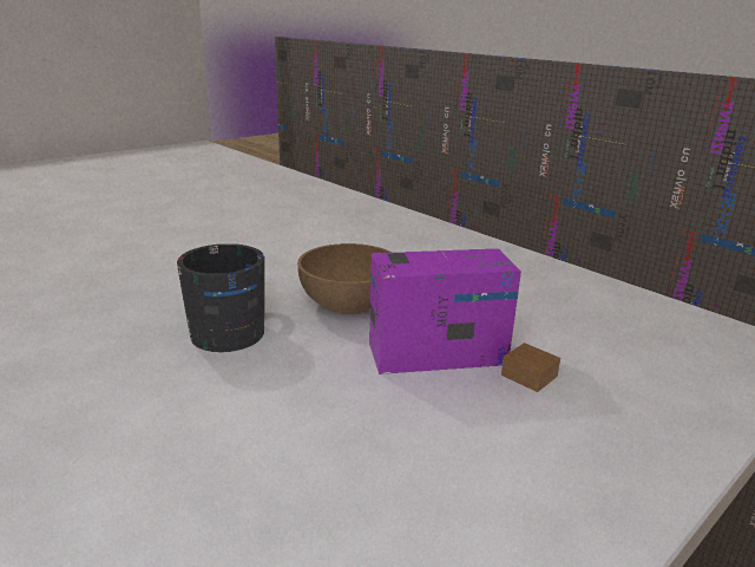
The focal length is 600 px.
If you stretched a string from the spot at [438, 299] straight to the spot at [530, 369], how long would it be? 9.7 cm.
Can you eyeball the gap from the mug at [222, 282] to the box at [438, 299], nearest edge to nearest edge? 9.9 cm.
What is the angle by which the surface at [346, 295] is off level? 79 deg.
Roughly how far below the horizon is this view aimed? 24 deg.
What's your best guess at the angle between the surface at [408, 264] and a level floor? 0 deg.
